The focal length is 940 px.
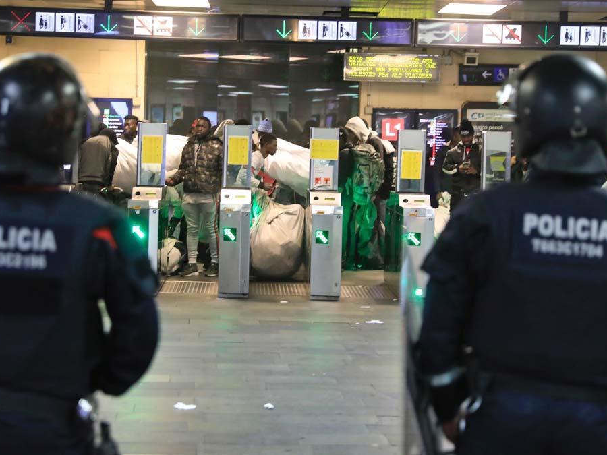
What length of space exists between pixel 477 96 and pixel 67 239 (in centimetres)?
1499

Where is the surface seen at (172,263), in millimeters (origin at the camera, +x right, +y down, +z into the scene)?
(-1529, 427, 10959)

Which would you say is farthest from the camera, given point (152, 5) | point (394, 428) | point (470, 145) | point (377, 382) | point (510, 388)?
point (152, 5)

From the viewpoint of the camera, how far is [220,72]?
53.2ft

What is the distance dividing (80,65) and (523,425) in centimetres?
1432

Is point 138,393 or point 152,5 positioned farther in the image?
point 152,5

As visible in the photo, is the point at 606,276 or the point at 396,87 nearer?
the point at 606,276

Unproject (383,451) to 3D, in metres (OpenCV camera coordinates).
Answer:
(0.40, 1.13, 4.71)

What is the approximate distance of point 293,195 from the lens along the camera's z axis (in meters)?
12.4

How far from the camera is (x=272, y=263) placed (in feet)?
34.9

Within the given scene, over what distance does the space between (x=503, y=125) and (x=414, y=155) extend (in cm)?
725

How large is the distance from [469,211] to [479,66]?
1450 centimetres

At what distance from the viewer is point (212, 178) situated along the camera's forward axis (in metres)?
10.8

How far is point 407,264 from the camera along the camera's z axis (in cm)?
275

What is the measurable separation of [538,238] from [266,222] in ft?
27.4

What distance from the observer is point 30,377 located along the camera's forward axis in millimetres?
2163

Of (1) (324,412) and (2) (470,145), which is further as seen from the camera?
(2) (470,145)

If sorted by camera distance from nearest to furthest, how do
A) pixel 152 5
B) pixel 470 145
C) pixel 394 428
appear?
1. pixel 394 428
2. pixel 470 145
3. pixel 152 5

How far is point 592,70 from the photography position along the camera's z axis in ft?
8.22

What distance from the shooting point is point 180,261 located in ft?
36.3

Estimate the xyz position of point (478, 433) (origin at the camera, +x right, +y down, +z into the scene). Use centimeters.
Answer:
(44, 51, 235)

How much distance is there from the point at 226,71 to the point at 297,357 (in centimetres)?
1017

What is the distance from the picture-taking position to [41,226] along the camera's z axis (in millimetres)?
2183
